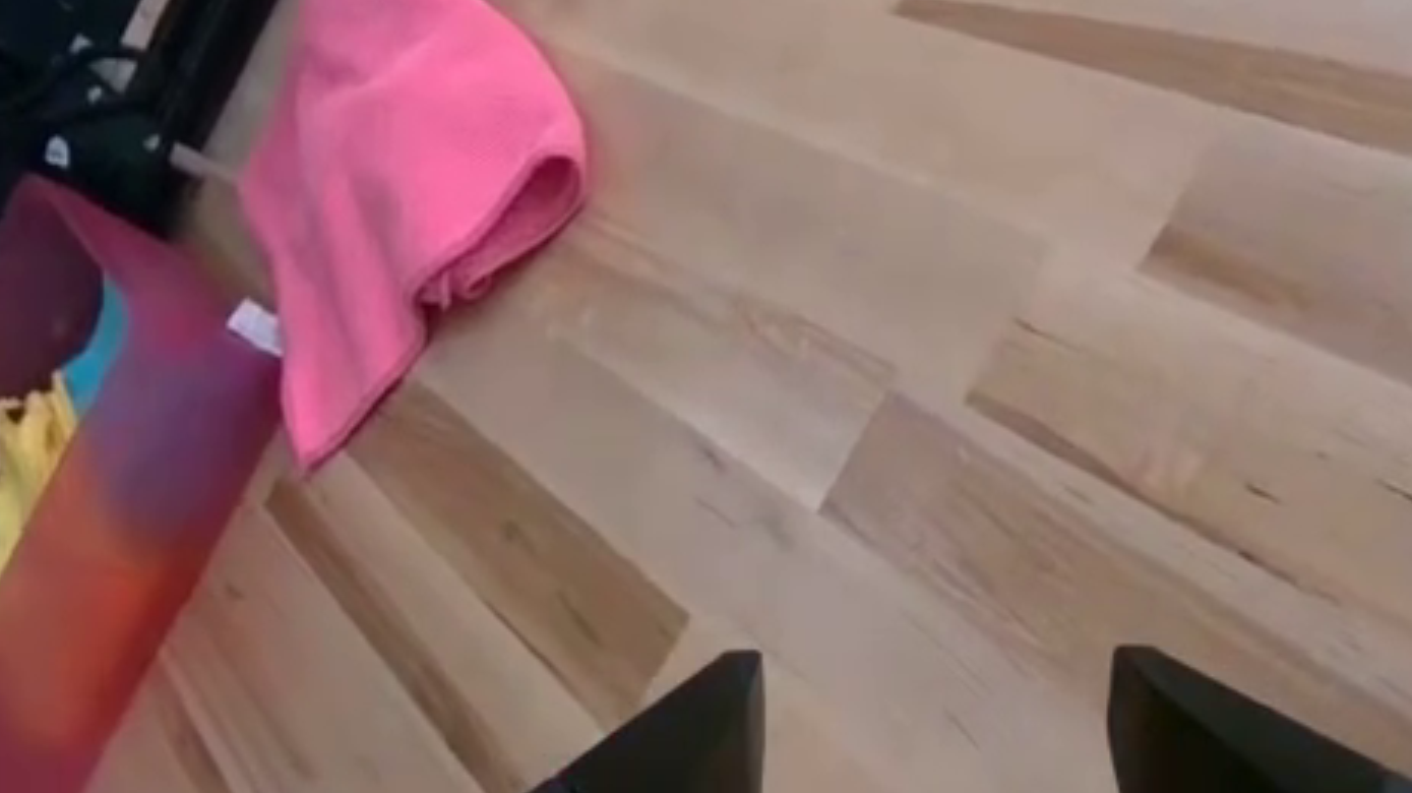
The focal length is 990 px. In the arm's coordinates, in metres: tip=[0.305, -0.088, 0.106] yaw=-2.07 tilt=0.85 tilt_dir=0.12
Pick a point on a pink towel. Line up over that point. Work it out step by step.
Pink towel: at (413, 181)
Spot straight below the gripper: (1215, 755)
Gap right in the image ≈ -0.249 m
Gap up in the image ≈ 0.208 m
Image right, in the arm's axes = (cos(yaw), sin(yaw)) = (cos(-2.07), sin(-2.07)) = (-0.479, -0.878)
Image up, in the arm's axes = (-sin(yaw), cos(yaw)) = (0.878, -0.479)
Move = gap right · image right + gap up · image up = -0.249 · (-0.479, -0.878) + 0.208 · (0.878, -0.479) = (0.302, 0.119) m
New position = tip + move = (0.305, -0.088) + (0.302, 0.119) = (0.607, 0.031) m
Distance to move = √(0.302² + 0.119²) = 0.325 m
Already lined up (within 0.02 m)? 0.325 ≥ 0.02, so no
